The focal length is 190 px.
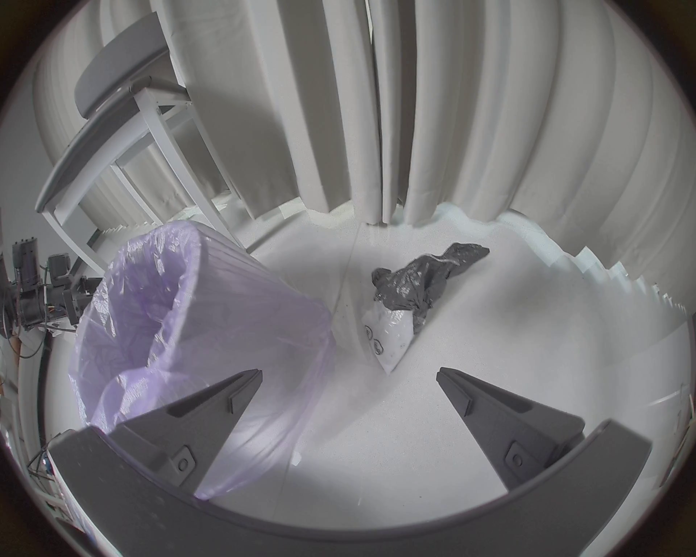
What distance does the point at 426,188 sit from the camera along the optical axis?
30.1cm

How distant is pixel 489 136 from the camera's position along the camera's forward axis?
23.1 centimetres

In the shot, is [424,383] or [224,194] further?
[224,194]

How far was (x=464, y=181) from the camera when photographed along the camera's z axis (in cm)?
33.2

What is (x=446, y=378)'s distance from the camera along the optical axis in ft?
0.27

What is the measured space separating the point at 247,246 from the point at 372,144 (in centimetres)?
39.5

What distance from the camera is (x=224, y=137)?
0.30 metres

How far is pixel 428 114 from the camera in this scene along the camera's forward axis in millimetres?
193

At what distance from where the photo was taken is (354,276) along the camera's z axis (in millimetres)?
367

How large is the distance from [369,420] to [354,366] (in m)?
0.08

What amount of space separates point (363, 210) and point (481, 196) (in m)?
0.25

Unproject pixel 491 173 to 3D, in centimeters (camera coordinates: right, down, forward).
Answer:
(26.9, -20.0, 27.0)

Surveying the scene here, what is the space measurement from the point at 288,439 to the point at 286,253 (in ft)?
1.21

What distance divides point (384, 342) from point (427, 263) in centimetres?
12.7

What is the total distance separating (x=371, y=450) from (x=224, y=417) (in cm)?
25.1

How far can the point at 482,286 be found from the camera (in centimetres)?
31.9

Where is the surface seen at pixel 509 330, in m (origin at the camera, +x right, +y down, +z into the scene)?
(0.286, 0.091, 0.263)

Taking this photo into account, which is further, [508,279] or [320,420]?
[508,279]

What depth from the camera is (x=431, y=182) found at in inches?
11.48

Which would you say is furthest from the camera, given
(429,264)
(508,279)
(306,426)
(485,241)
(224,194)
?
(224,194)

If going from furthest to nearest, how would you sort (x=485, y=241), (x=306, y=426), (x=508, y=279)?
(x=485, y=241) → (x=508, y=279) → (x=306, y=426)

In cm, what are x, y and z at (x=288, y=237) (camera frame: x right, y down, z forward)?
(-15.1, -10.6, 45.7)
